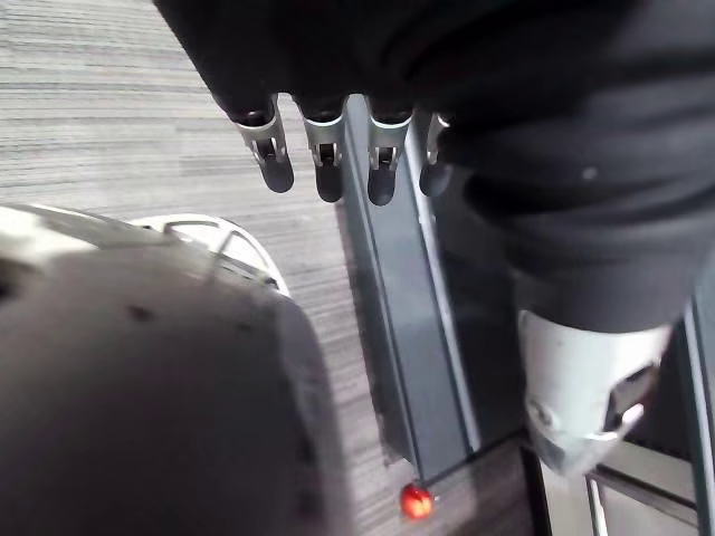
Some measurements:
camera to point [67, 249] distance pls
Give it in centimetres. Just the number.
13.3
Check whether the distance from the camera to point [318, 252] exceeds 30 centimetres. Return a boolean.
true
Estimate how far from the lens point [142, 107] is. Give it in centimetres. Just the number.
54.8
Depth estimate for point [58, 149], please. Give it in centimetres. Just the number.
50.2
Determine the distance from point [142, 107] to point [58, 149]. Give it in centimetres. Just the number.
13.5
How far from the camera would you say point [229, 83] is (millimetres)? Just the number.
84
